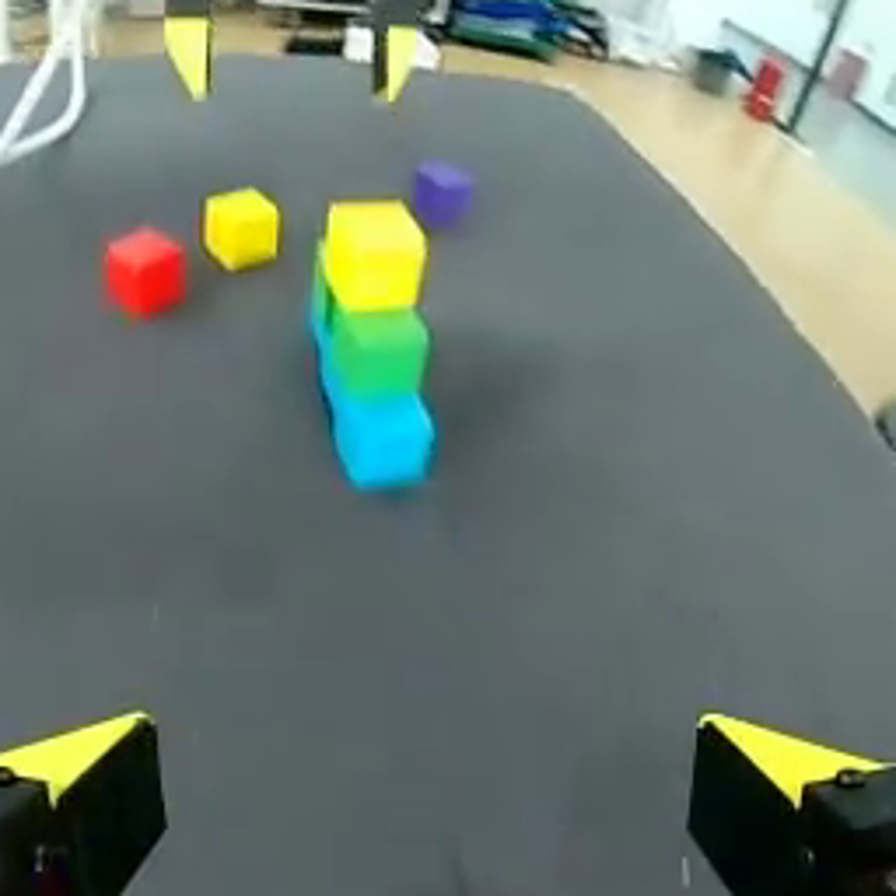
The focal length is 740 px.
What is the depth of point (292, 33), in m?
3.103
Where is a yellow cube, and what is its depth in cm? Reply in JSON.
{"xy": [372, 250], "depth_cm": 26.9}
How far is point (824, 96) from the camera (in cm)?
368.7
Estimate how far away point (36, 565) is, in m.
0.240
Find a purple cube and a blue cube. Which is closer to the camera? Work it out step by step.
Purple cube: pixel (442, 187), depth: about 45.0 cm
Blue cube: pixel (386, 439), depth: about 28.9 cm
Depths: 28.9 < 45.0
Closer to the camera: blue cube
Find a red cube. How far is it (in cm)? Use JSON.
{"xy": [145, 267], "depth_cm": 33.1}
